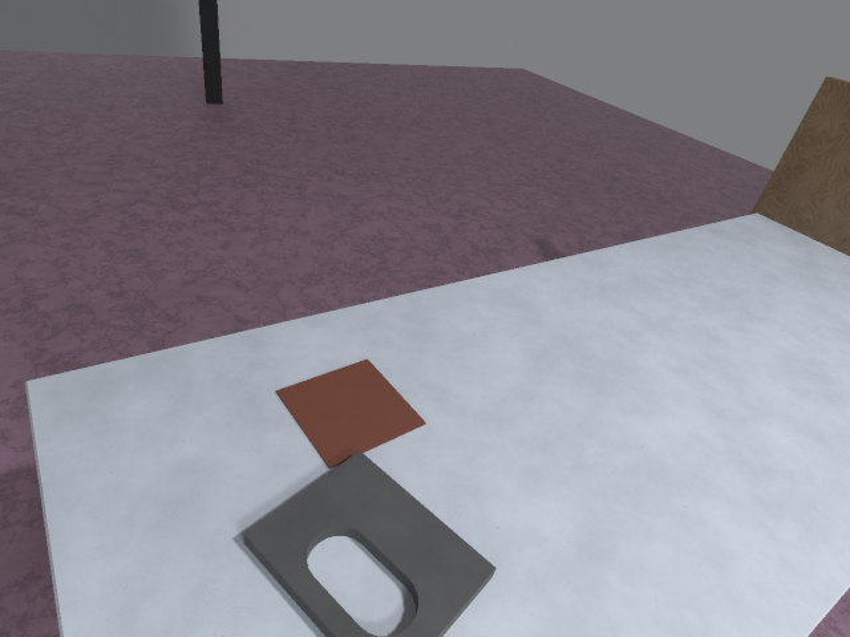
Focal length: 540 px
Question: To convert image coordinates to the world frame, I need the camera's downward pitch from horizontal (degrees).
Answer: 35

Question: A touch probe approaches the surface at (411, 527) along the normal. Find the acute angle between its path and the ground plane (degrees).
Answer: 90

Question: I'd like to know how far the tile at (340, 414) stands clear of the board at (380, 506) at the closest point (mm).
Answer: 4

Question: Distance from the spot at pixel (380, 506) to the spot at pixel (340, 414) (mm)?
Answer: 111

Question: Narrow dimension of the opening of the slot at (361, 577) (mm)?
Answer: 46

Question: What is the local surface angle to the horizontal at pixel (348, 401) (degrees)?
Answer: 0

